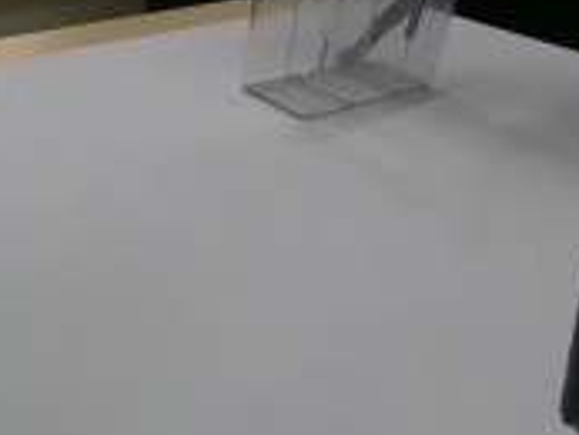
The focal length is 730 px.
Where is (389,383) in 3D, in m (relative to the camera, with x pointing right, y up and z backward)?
(0.033, -0.056, -0.253)

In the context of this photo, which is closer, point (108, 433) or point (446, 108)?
point (108, 433)

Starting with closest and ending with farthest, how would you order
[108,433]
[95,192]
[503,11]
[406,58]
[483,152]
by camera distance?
1. [108,433]
2. [95,192]
3. [483,152]
4. [406,58]
5. [503,11]

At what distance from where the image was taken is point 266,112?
44.0 centimetres

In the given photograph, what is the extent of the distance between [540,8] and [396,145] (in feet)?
2.44

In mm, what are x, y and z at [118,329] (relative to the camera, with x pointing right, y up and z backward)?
(-60, -40, -249)

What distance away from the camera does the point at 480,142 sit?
447 mm

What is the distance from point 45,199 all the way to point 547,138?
0.30 metres

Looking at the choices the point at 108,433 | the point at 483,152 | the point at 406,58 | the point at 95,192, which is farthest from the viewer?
the point at 406,58

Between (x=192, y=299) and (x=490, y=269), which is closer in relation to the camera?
(x=192, y=299)

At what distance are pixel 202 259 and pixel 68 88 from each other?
18.9 centimetres

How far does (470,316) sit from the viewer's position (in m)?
0.29

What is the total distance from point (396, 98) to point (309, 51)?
87mm

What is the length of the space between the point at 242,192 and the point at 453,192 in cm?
11.0

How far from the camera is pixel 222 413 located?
0.738 feet

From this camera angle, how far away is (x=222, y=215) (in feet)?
1.08

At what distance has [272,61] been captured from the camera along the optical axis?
0.44m

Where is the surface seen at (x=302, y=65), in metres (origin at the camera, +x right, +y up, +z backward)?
(0.006, 0.088, -0.432)

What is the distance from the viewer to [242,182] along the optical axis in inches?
14.10

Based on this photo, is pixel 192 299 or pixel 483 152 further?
pixel 483 152

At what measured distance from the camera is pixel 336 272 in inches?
11.99

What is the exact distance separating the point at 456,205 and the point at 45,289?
0.677 feet

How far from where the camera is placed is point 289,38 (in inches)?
16.93
